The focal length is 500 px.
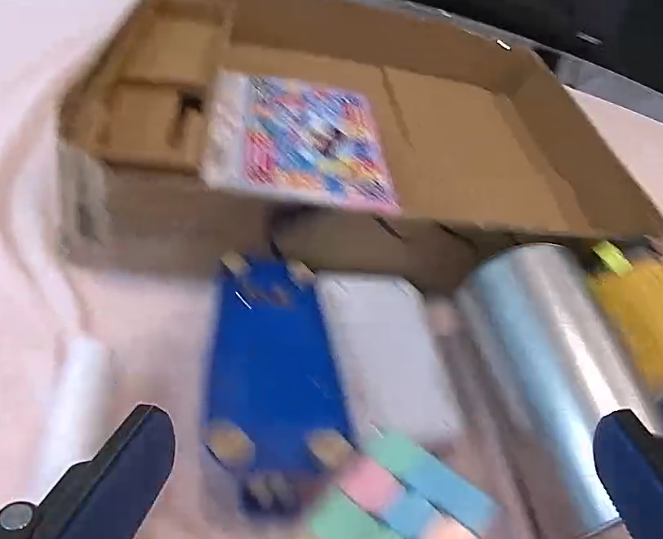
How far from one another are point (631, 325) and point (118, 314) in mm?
282

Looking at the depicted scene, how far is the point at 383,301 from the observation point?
0.275m

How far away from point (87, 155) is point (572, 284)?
9.71 inches

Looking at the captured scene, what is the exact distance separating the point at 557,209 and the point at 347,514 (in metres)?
0.353

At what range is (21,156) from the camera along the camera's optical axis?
1.002ft

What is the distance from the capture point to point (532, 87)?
1.699 ft

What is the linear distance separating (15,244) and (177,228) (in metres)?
0.112

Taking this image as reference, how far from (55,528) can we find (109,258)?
218mm

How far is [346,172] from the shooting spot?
31.5 cm

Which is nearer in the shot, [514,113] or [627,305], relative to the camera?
[627,305]

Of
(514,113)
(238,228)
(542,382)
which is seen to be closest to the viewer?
(542,382)

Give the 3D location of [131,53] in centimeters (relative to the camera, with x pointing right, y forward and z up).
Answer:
(-15.8, 33.8, 16.3)

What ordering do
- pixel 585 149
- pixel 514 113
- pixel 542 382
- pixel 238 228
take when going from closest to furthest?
pixel 542 382
pixel 238 228
pixel 585 149
pixel 514 113

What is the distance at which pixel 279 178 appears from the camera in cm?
29.4

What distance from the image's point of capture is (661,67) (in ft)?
2.900

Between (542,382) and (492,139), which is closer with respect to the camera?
(542,382)

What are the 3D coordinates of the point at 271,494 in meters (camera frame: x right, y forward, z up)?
(-0.025, 0.180, -0.087)

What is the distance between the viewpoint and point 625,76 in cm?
91.3

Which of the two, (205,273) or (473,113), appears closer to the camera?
(205,273)

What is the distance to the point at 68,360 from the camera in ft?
0.645

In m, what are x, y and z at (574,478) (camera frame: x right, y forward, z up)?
(0.102, 0.184, -0.092)

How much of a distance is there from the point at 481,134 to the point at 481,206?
0.119 m

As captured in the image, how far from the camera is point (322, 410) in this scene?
19.4cm
